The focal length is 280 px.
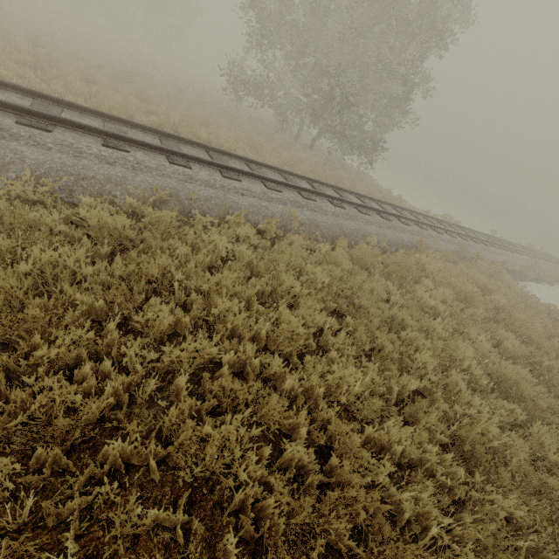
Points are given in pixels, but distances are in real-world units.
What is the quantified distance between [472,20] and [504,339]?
20.1m

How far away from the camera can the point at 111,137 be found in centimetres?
641

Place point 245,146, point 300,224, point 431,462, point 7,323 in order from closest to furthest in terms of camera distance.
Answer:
point 7,323 < point 431,462 < point 300,224 < point 245,146

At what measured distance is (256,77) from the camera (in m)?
19.6

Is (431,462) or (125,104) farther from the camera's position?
(125,104)

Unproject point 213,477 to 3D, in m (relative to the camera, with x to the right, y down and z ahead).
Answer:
(-0.64, 1.91, 2.69)

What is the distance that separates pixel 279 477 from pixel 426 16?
2054 centimetres

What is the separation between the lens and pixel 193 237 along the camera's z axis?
5.29 meters

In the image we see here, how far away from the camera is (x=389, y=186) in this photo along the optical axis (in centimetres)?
2925

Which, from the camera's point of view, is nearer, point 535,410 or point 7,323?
point 7,323

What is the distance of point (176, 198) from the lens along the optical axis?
5.98 meters

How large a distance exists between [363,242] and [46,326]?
830cm

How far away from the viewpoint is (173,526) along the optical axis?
2.31 m

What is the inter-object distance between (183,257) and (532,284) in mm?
21281

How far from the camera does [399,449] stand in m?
3.34

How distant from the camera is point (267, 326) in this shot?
13.2 feet

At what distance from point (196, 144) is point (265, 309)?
6.47 metres

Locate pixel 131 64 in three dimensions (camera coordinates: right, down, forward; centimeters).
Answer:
(-1023, -1488, 1931)

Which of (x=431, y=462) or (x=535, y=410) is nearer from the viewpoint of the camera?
(x=431, y=462)

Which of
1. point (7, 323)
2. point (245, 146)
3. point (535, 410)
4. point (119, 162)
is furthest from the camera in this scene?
point (245, 146)

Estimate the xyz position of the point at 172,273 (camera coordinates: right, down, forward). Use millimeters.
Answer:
(-1603, -85, 4188)

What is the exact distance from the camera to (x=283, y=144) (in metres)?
18.5
